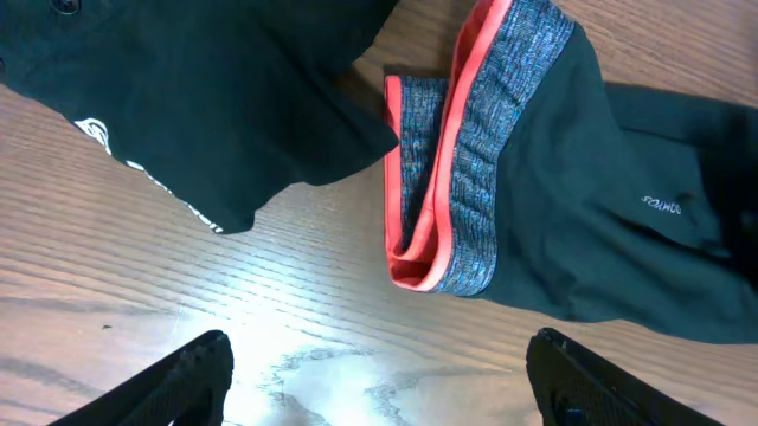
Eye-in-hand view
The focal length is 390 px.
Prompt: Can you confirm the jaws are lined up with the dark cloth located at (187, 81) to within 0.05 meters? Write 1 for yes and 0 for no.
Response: 0

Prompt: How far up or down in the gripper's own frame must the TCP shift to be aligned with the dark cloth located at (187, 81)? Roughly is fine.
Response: Go 5 centimeters up.

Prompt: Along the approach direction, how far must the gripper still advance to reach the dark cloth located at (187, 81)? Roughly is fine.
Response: 13 centimeters ahead.

